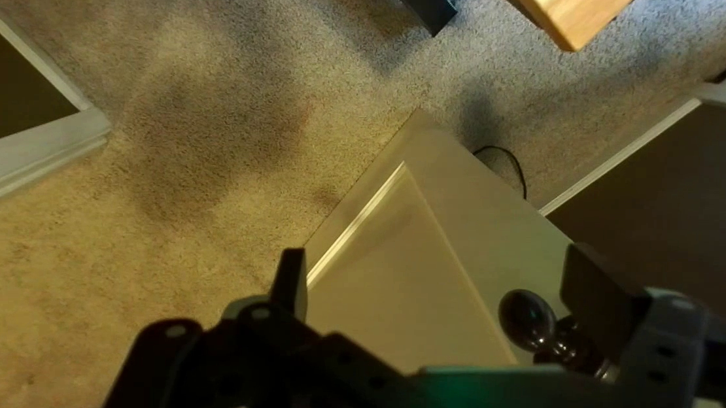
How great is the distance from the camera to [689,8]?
1.16m

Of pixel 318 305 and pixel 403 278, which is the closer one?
pixel 403 278

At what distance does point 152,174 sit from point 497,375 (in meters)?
1.28

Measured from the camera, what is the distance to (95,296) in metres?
1.36

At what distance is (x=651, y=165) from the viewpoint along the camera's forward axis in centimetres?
114.1

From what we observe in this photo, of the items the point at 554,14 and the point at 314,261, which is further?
the point at 314,261

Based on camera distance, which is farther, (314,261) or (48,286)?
(48,286)

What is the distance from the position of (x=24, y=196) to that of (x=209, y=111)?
546 mm

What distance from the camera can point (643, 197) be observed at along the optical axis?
3.556 ft

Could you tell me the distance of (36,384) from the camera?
4.787 feet

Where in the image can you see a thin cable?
(520, 174)

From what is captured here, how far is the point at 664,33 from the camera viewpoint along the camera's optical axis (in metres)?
1.18

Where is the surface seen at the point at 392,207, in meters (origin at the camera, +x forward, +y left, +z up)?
(0.947, -0.057, -0.007)

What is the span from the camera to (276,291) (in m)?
0.13

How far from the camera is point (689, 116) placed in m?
1.17

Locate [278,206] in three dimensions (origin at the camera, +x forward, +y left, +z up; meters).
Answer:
(1.297, 0.229, -0.006)

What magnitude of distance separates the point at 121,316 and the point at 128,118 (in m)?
0.60

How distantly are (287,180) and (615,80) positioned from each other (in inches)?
33.99
